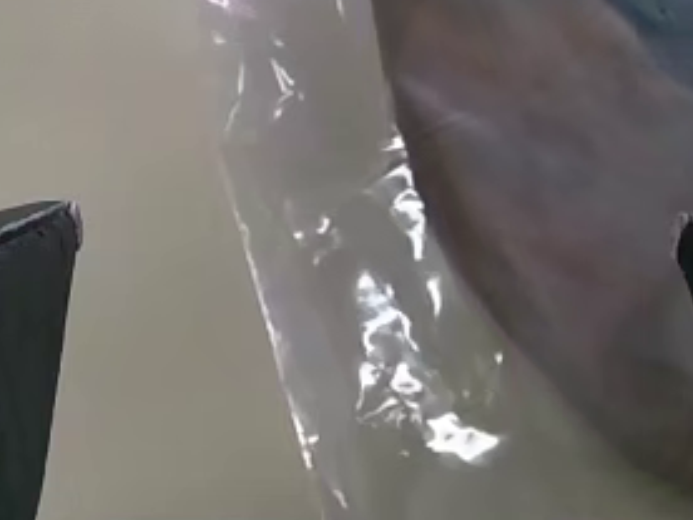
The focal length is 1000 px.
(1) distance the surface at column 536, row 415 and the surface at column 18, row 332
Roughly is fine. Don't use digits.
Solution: One hundred twenty-two millimetres.
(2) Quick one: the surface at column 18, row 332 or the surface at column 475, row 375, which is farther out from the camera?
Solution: The surface at column 475, row 375.
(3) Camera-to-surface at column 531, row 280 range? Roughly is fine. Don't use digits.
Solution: One hundred eighty-five millimetres.
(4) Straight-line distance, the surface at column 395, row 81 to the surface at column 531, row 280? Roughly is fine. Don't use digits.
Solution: Fifty millimetres.
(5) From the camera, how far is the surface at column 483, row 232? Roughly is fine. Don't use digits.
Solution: One hundred eighty-nine millimetres.
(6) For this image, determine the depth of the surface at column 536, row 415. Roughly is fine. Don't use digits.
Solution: One hundred eighty-six millimetres.
